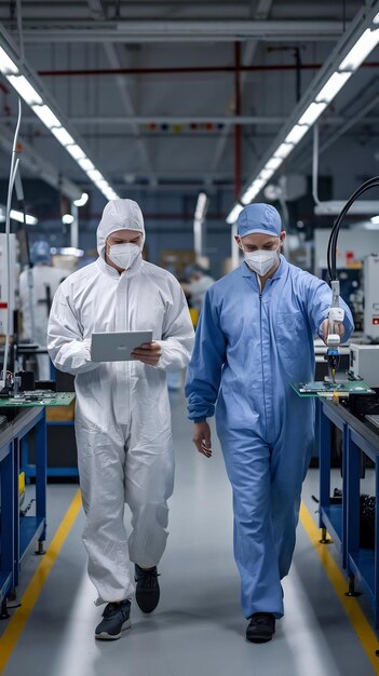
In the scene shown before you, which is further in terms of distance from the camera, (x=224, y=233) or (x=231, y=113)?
(x=224, y=233)

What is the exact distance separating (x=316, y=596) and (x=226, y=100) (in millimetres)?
9495

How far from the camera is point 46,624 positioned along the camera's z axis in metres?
3.09

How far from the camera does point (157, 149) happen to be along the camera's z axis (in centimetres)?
1562

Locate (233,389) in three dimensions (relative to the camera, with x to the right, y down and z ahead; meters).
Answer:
(0.16, 0.18, 3.00)

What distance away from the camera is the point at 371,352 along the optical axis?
145 inches

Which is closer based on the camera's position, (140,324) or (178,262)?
(140,324)

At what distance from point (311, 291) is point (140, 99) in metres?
9.26

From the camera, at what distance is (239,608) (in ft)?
10.7

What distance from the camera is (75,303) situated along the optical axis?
10.0 ft

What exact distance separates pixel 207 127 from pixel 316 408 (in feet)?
28.2

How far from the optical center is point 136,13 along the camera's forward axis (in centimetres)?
672

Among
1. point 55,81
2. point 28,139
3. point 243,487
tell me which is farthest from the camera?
point 28,139

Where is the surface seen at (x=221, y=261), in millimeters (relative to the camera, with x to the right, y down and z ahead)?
(760, -1785, 19891)

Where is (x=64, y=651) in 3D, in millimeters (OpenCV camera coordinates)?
(-421, 1055, 2854)

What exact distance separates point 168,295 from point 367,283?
2.68 m

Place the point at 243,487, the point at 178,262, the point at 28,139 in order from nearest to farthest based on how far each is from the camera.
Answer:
1. the point at 243,487
2. the point at 28,139
3. the point at 178,262

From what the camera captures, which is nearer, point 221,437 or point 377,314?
point 221,437

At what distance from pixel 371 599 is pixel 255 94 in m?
9.28

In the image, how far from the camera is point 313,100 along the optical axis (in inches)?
200

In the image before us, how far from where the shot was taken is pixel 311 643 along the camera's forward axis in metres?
2.91

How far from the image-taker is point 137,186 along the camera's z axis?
18.0 m

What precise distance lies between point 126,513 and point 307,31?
3.22 metres
